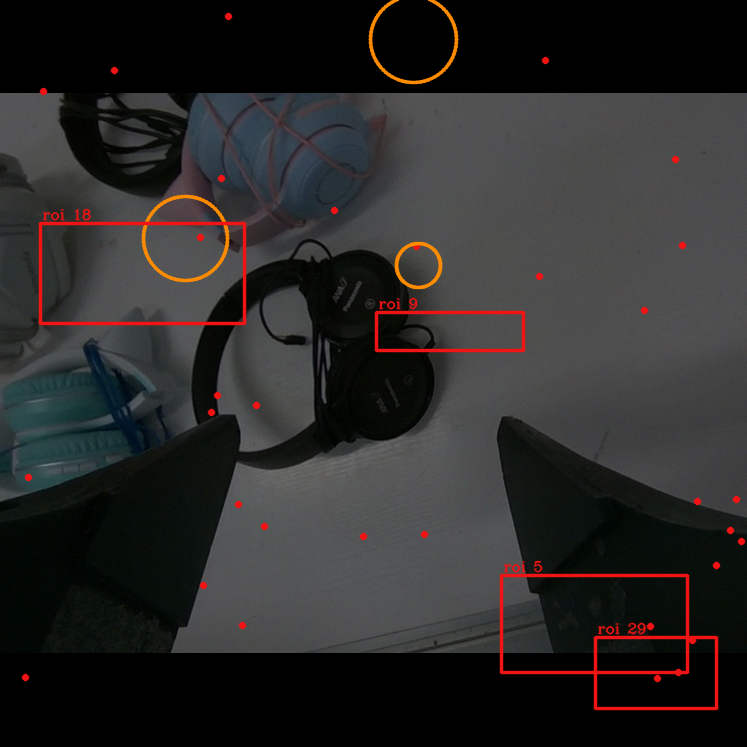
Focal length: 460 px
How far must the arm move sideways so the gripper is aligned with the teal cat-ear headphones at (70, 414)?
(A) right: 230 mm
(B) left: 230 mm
(B) left: 230 mm
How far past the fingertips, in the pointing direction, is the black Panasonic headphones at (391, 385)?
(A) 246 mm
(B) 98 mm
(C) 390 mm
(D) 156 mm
(B) 98 mm
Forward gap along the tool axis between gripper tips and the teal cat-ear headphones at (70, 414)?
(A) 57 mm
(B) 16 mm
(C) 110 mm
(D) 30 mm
(C) 110 mm
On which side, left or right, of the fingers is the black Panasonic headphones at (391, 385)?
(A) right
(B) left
(A) right
